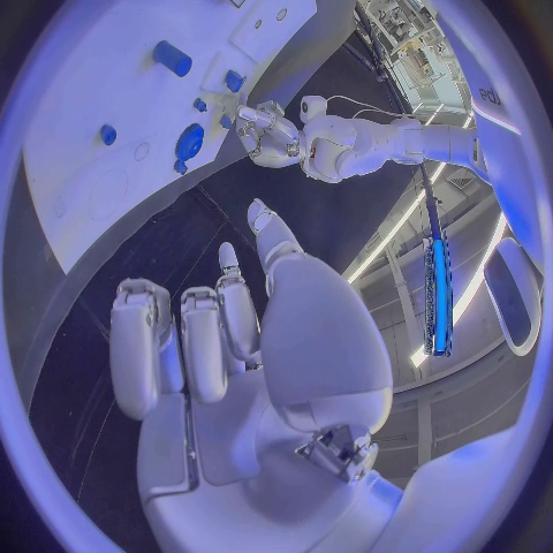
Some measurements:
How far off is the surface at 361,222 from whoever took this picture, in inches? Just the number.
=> 45.3
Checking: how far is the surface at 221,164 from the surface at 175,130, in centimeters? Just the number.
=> 30.7
